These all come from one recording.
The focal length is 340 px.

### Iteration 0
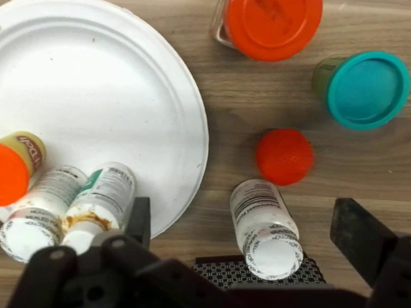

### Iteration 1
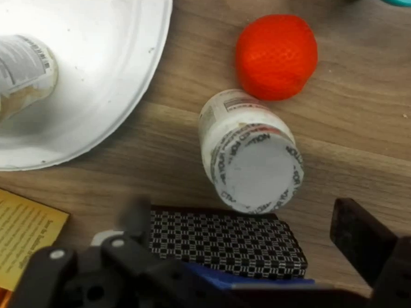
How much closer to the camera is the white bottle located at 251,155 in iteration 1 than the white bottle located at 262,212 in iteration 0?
11.1 centimetres
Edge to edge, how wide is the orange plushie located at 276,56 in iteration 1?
4.3 centimetres
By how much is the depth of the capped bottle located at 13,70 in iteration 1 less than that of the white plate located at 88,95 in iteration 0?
12.4 centimetres
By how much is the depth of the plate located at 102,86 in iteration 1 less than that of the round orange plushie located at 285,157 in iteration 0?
4.6 centimetres
